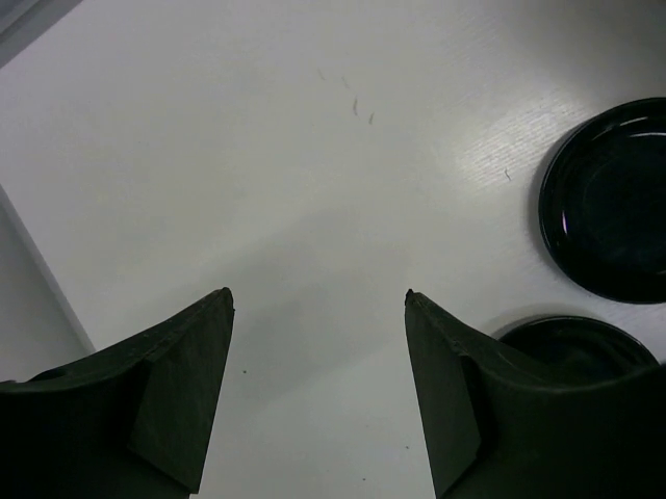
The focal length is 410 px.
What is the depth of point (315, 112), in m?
0.347
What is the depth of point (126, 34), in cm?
36.8
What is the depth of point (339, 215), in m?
0.355
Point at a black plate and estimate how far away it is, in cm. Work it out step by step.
Position in the image: (602, 198)
Edge pixels: (602, 114), (602, 295)
Apparent size = 295 − 114 = 181 px
Actual size ≈ 13.6 cm
Distance from the camera = focal length × actual size / apparent size = 410 × 13.6 / 181 = 30.8 cm
